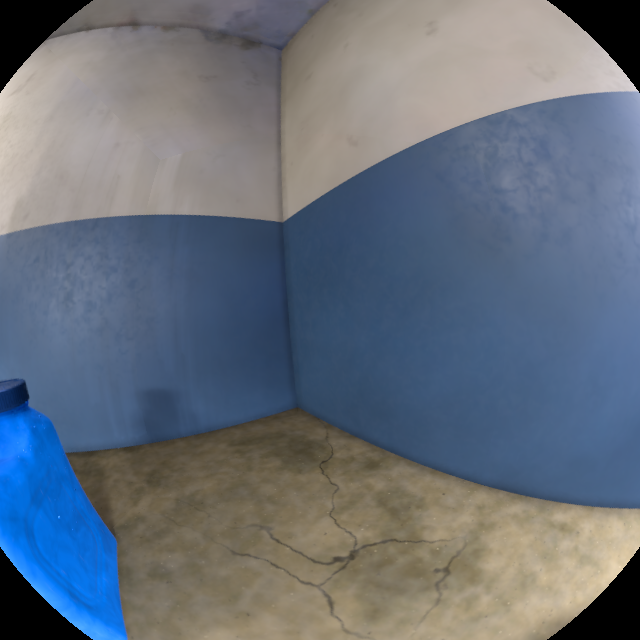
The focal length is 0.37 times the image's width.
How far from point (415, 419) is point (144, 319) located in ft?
3.15

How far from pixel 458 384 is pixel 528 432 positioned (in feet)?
0.70

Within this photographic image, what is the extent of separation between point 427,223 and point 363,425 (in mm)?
654

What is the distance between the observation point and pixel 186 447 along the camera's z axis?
0.70 m

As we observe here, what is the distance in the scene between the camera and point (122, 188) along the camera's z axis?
60.6 centimetres

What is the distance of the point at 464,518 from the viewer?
31.7cm

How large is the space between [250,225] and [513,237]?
96.5 cm

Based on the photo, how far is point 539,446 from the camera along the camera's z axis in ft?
0.98

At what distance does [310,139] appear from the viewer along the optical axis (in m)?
0.83

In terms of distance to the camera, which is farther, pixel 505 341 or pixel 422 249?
pixel 422 249

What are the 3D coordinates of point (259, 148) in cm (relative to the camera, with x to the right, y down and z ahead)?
(-31.1, -88.1, 96.6)

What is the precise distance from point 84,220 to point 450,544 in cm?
144.2

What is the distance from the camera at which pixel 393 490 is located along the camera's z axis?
1.560 feet

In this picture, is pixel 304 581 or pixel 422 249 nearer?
pixel 304 581

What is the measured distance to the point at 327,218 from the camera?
798 millimetres

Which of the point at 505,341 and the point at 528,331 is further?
the point at 505,341

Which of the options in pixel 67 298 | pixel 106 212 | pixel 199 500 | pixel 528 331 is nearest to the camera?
pixel 528 331

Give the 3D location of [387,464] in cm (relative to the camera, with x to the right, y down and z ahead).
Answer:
(20.1, 43.0, 59.3)

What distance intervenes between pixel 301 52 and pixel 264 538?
2.21 metres

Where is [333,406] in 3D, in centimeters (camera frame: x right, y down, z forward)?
(5.2, 33.4, 87.2)

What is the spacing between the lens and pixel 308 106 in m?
0.81

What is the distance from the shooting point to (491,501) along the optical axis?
0.33 meters

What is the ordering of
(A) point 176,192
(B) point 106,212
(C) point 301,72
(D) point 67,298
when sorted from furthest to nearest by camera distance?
1. (C) point 301,72
2. (A) point 176,192
3. (B) point 106,212
4. (D) point 67,298
